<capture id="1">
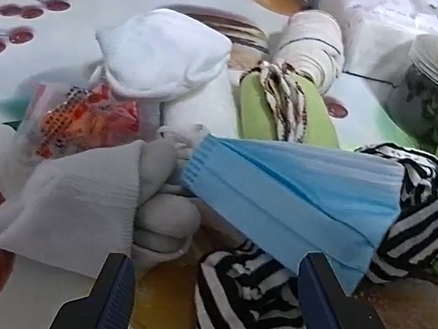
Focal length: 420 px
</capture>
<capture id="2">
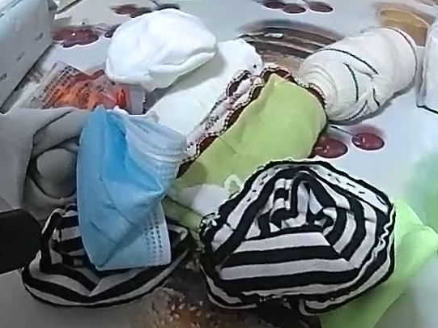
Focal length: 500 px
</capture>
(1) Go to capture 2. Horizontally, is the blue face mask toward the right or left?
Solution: Left.
